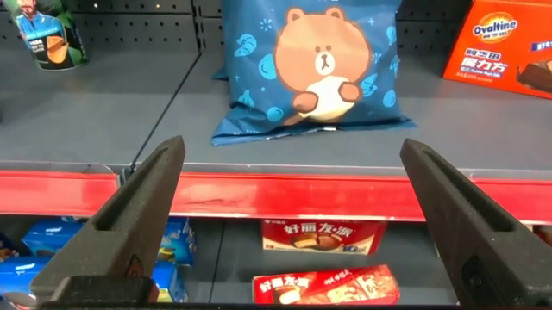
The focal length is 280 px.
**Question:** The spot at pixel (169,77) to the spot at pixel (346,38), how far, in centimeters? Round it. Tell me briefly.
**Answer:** Estimated: 26 cm.

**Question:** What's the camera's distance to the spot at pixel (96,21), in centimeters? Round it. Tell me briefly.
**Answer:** That's 45 cm.

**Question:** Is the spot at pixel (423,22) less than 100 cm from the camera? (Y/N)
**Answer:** Y

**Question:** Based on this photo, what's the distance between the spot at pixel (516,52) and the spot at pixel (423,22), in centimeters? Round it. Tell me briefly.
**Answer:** approx 14 cm

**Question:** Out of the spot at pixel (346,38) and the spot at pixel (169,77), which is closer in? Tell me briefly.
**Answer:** I'd say the spot at pixel (346,38).

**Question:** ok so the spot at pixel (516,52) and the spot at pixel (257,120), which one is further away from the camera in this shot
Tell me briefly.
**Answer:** That's the spot at pixel (516,52).

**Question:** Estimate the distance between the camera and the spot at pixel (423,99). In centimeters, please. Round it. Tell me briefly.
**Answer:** Around 35 cm.

